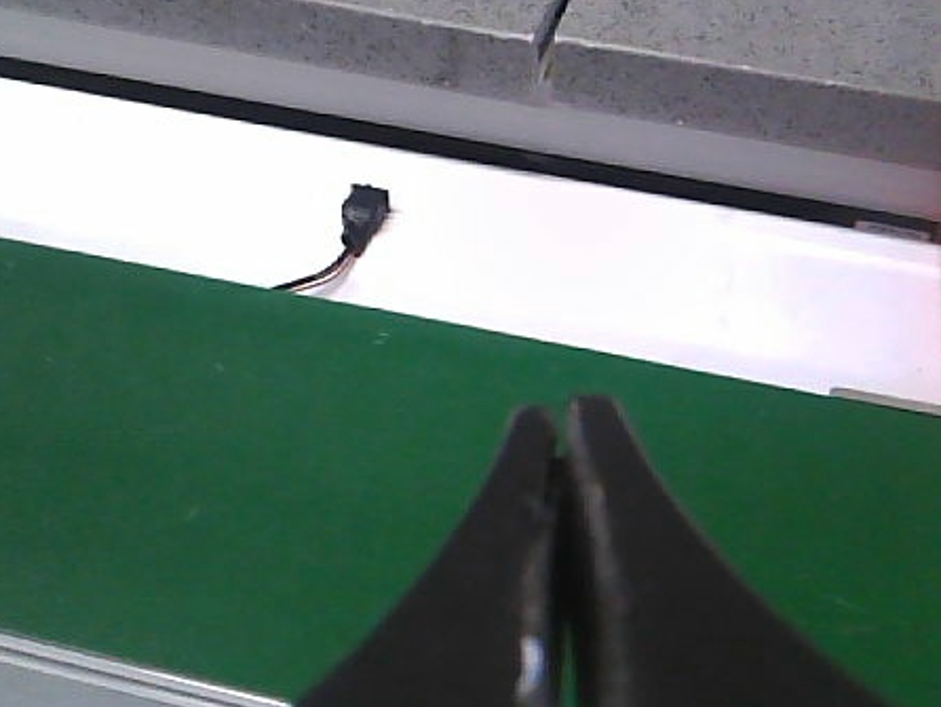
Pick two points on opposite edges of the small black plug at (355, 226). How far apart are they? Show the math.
True span: about 3.5 cm
Edges: (345, 248), (375, 189)
Apparent span = sqrt((375 - 345)^2 + (248 - 189)^2) = 66 px
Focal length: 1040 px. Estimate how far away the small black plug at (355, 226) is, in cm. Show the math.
Depth = focal length * true span / apparent span = 1040 * 3.5 / 66 = 55.2 cm
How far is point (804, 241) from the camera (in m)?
0.546
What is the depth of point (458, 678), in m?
0.065
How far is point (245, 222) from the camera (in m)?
0.541
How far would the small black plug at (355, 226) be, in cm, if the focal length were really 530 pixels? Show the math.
Depth = focal length * true span / apparent span = 530 * 3.5 / 66 = 28.1 cm
